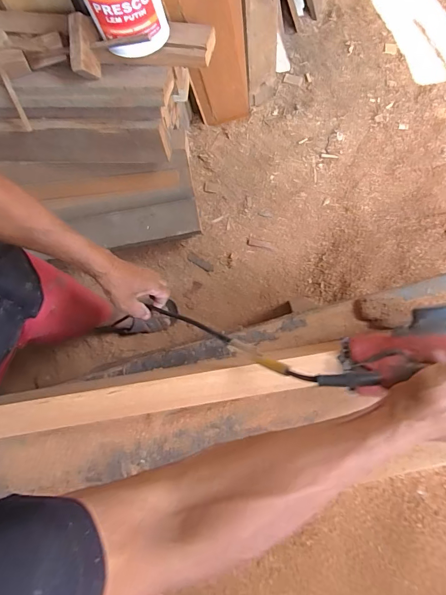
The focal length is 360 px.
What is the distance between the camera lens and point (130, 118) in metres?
0.92

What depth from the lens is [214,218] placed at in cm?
133.5

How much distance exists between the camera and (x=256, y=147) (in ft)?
4.42

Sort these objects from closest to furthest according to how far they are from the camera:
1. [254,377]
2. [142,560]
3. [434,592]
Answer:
[142,560] → [254,377] → [434,592]

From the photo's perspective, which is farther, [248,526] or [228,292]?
[228,292]

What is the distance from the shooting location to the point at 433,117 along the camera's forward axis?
1335mm

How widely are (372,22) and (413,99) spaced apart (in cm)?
45.1

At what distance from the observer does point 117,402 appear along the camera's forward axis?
55.3cm

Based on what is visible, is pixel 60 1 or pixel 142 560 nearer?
pixel 142 560

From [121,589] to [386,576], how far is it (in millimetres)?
674

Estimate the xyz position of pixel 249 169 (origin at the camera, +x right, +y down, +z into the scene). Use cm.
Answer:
(10.9, -52.0, 133.6)

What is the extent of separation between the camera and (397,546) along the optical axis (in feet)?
2.45

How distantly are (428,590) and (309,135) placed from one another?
135.0 centimetres

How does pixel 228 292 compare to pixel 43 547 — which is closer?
pixel 43 547

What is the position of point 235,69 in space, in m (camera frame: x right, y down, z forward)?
(0.044, -0.795, 1.099)

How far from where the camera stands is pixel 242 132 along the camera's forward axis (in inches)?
53.00

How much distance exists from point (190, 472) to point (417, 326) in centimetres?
31.6

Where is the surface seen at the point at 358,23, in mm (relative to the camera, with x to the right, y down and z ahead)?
(647, -1308, 1403)

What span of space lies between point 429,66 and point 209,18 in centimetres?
110.9

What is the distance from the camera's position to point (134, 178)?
3.713 ft

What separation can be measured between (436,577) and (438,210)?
1064 millimetres

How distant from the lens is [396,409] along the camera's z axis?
35.0 cm

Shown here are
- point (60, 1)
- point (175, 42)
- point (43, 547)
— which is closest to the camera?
point (43, 547)
